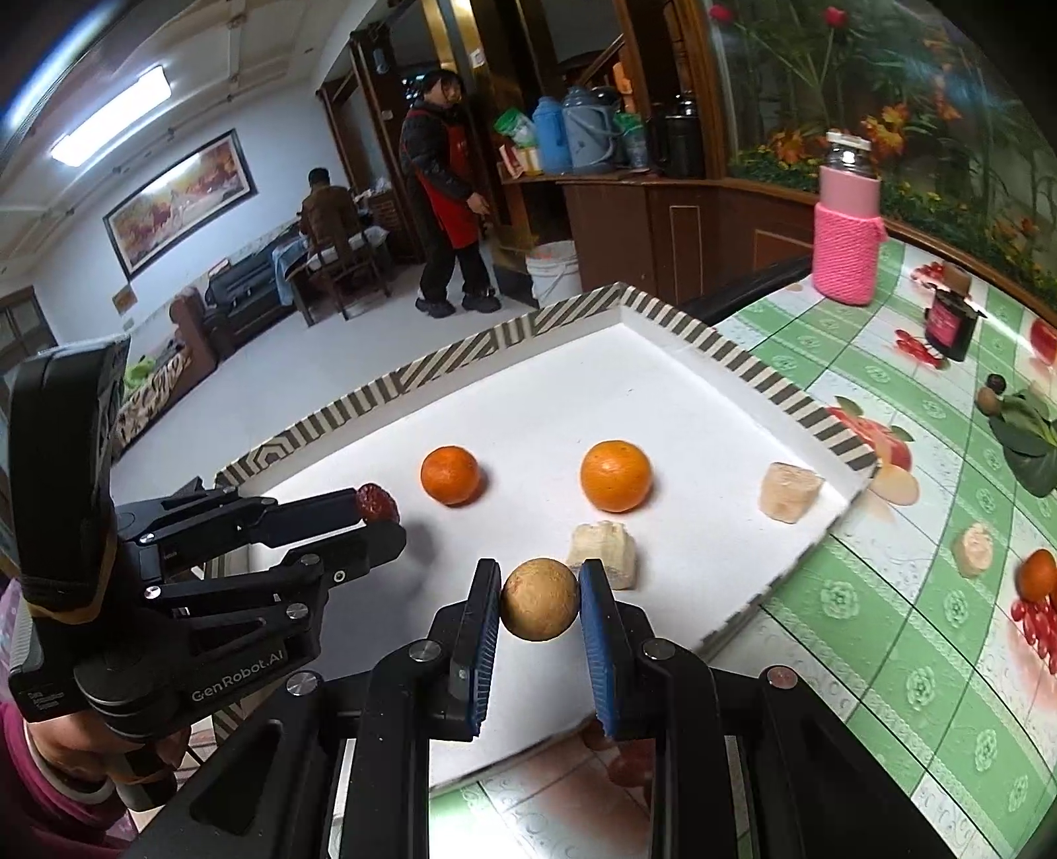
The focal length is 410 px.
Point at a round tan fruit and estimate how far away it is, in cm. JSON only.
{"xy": [541, 595], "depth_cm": 10.7}
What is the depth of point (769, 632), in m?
0.14
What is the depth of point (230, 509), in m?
0.14
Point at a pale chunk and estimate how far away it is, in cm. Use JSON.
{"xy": [791, 490], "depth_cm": 16.6}
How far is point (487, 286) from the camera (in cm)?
211.6
